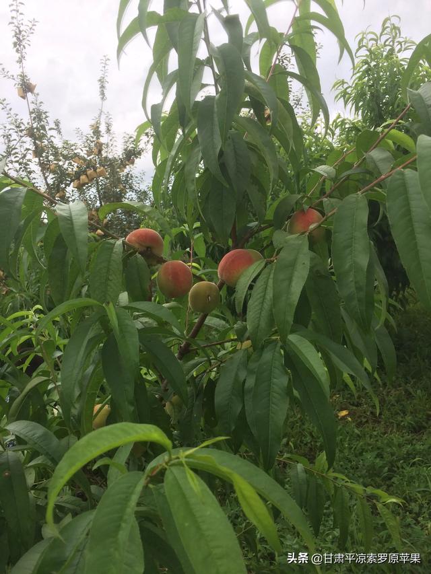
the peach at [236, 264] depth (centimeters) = 102.0
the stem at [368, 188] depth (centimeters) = 84.7
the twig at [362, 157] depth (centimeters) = 95.5
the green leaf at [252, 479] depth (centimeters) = 65.2
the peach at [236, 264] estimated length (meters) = 0.061
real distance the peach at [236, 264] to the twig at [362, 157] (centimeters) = 21.5
